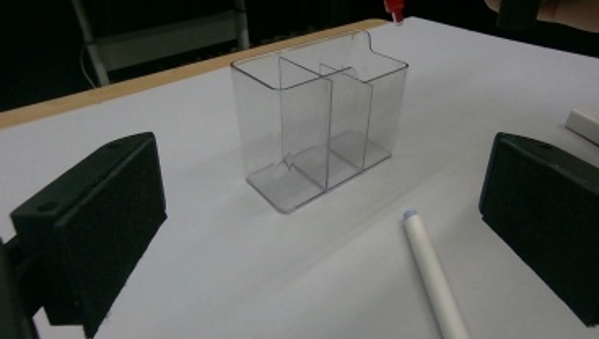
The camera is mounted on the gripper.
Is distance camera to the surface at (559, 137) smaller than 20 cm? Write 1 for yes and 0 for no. 0
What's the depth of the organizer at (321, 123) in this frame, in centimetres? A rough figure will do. roughly 25 cm
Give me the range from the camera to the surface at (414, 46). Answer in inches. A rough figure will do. roughly 23 in
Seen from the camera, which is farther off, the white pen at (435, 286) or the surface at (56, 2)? the surface at (56, 2)
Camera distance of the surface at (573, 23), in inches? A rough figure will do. roughly 10 in
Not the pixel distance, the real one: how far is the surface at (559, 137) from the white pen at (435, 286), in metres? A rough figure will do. roughly 0.25 m
